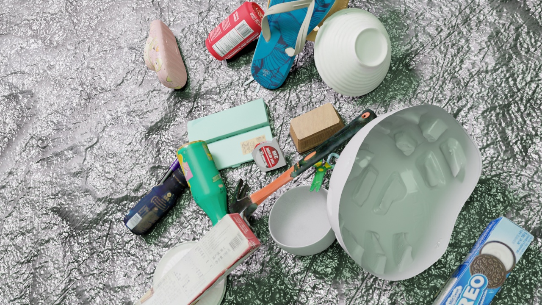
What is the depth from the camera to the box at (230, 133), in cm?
85.1
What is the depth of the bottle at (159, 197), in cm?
82.2
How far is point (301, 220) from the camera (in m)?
0.688
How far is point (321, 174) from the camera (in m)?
0.739
